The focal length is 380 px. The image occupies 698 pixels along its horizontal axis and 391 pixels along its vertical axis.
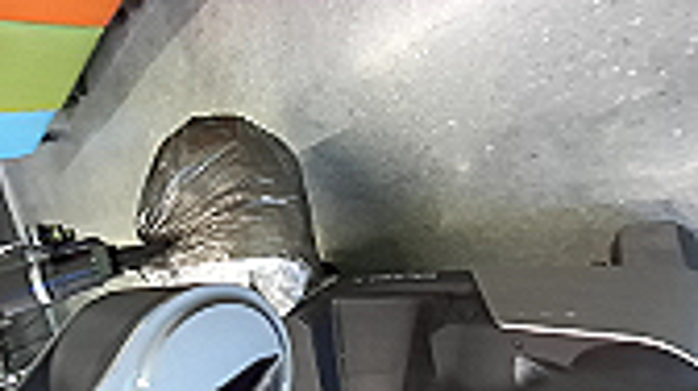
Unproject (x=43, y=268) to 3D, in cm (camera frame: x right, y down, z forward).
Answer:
(-37.4, 9.0, 45.9)

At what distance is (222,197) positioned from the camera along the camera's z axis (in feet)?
1.663

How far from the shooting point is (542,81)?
51.4cm

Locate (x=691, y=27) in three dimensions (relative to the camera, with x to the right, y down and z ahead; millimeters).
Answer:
(380, -187, 414)

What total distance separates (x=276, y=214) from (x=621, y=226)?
18.24 inches

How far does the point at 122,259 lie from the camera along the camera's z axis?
0.516 m

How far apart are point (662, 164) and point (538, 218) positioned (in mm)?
159

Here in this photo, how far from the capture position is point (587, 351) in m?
0.294

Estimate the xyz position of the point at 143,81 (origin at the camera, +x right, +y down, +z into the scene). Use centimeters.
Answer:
(-64.5, -36.1, 118.1)

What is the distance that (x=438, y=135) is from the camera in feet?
2.039

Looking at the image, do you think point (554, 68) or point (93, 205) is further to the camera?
point (93, 205)

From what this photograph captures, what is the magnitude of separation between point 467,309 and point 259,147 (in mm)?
368

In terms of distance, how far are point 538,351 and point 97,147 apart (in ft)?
5.673

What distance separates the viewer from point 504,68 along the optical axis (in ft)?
1.773

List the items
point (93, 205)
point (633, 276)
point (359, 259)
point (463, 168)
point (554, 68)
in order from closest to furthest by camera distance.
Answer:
point (633, 276) → point (554, 68) → point (463, 168) → point (359, 259) → point (93, 205)

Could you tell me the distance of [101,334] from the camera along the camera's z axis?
0.250 meters

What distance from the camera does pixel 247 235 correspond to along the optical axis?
1.646ft

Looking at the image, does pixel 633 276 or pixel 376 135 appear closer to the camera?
pixel 633 276

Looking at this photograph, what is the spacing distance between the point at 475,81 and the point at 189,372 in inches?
20.74

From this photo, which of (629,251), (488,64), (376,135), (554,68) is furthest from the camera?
(376,135)

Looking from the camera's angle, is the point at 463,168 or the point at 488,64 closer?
the point at 488,64

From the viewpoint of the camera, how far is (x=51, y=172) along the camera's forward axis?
200.3cm

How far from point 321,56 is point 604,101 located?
478 millimetres
